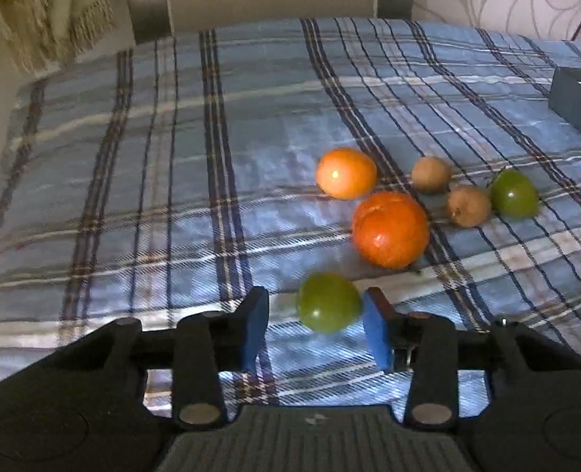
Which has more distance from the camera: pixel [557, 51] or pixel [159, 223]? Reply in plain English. When pixel [159, 223] and pixel [557, 51] are compared by camera distance, the farther is pixel [557, 51].
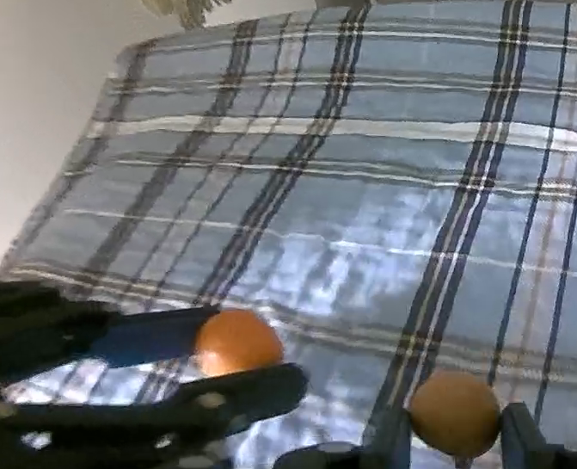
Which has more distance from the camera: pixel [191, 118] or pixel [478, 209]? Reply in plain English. When pixel [478, 209] and pixel [191, 118] are compared by camera distance, the farther is pixel [191, 118].
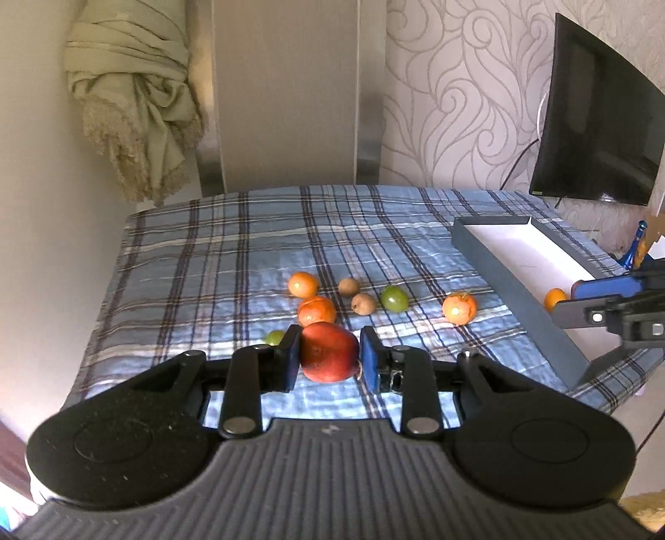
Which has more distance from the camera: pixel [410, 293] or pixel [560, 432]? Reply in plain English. When pixel [560, 432] and pixel [410, 293] are compared by camera distance, the farther is pixel [410, 293].
